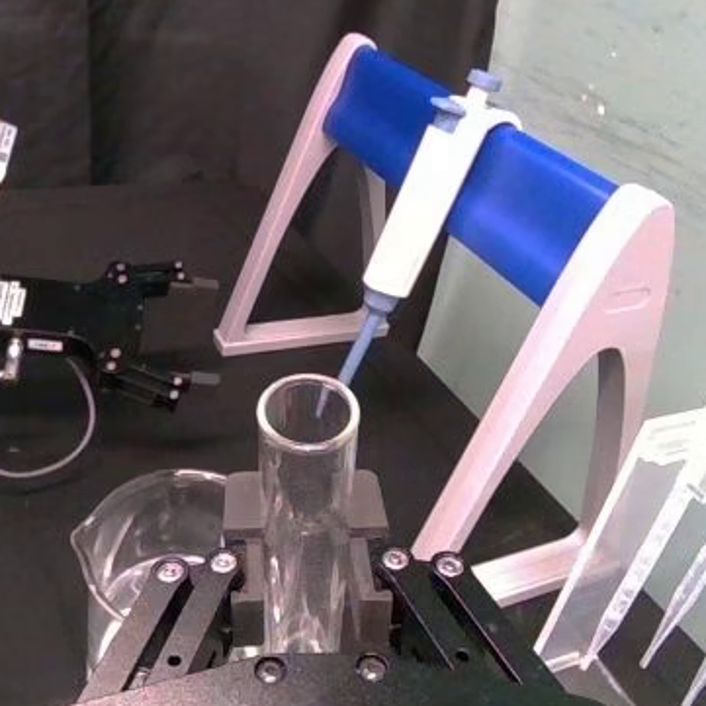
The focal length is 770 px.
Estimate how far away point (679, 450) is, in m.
0.339
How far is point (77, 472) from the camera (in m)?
0.523
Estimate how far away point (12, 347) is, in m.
0.471
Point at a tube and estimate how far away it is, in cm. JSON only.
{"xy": [308, 605], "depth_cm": 14.4}
